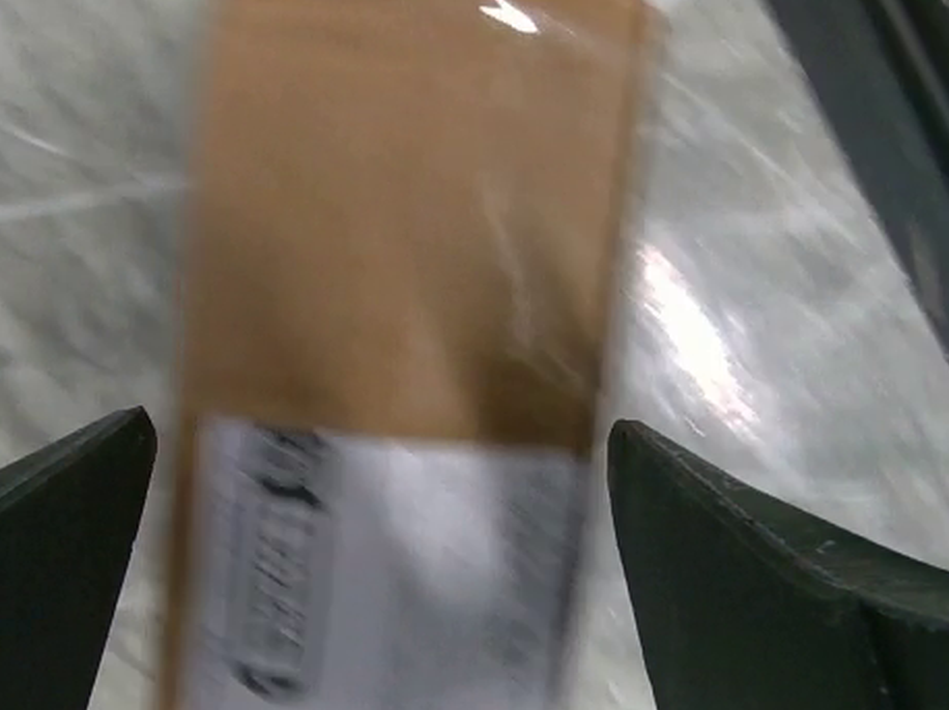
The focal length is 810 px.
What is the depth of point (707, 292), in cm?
20.3
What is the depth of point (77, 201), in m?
0.20
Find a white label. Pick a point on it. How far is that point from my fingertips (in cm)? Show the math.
Where the fingertips would meet: at (377, 439), depth ≈ 14.9 cm
White label: at (374, 659), depth ≈ 13.1 cm
Forward = object depth − fingertip depth = 13.1 − 14.9 = -1.8 cm
Right of the fingertips ≈ 0.0 cm
Down from the fingertips ≈ 3.4 cm
Total distance = √(forward² + right² + down²) = √((-1.8)² + 0.0² + 3.4²) = 3.8 cm
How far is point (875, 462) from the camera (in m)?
0.21
